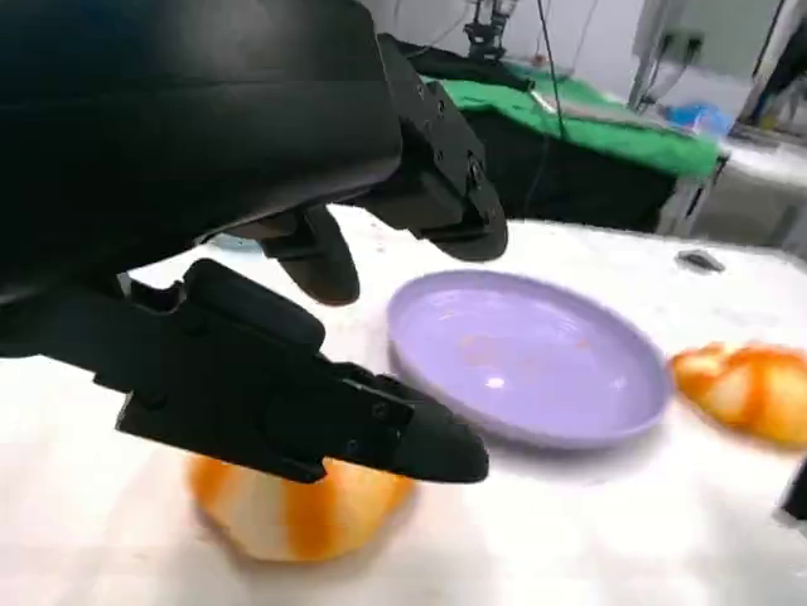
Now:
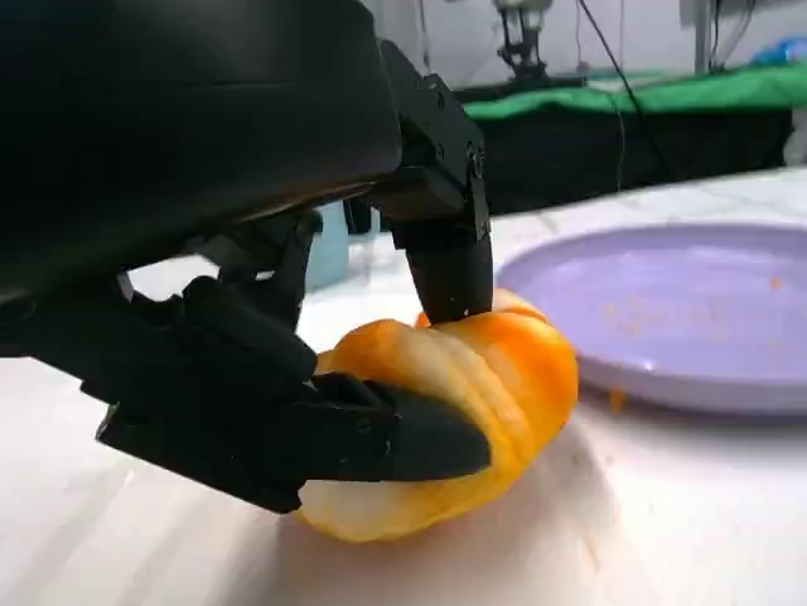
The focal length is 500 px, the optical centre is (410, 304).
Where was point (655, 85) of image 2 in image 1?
[583, 118]
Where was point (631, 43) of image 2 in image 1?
[588, 49]
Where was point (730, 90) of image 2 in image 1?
[638, 146]
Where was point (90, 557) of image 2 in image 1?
[55, 458]
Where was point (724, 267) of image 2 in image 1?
[555, 325]
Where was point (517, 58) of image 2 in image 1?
[480, 40]
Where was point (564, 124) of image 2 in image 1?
[498, 131]
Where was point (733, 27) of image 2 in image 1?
[668, 75]
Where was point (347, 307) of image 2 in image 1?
[268, 276]
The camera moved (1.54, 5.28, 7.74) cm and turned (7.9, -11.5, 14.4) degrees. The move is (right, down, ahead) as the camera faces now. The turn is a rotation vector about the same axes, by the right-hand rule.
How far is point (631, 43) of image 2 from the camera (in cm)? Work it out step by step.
Same point in image 1: (588, 49)
Lens distortion: small
Corrected for the turn = (588, 49) rotated by (-7.9, 11.5, -14.4) degrees = (629, 65)
Disparity in y = 65 − 43 = 22 px
Pixels from centre = 65 − 304 = -239 px
Depth = (focal length × move down − pixels from centre × move ahead) ÷ disparity = (500 × 5.28 − (-239) × 7.74) ÷ 22 = (2640 − (-1849.86)) ÷ 22 = 4489.86 ÷ 22 = 204.1 cm
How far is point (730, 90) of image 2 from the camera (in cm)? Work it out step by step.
Same point in image 1: (638, 146)
Lens distortion: small
Corrected for the turn = (638, 146) rotated by (-7.9, 11.5, -14.4) degrees = (715, 138)
Disparity in y = 138 − 90 = 48 px
Pixels from centre = 138 − 304 = -166 px
Depth = (focal length × move down − pixels from centre × move ahead) ÷ disparity = (500 × 5.28 − (-166) × 7.74) ÷ 48 = (2640 − (-1284.84)) ÷ 48 = 3924.84 ÷ 48 = 81.8 cm
